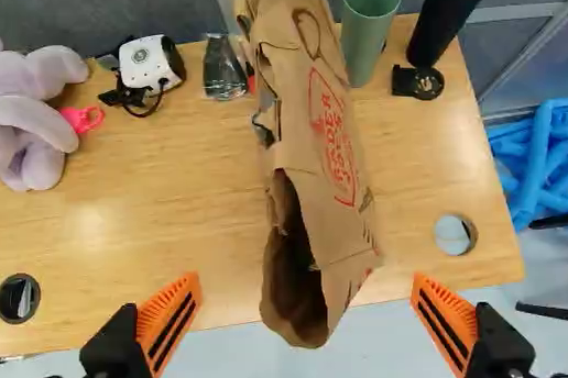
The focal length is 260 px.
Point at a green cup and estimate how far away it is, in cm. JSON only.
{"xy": [370, 24], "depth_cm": 39.6}
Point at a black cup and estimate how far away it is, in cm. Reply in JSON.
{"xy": [447, 8], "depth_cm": 41.8}
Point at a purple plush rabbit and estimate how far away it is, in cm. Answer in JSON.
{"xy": [14, 114], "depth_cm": 39.6}
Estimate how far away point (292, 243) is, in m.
0.216
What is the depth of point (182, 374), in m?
1.113
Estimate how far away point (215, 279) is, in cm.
48.4
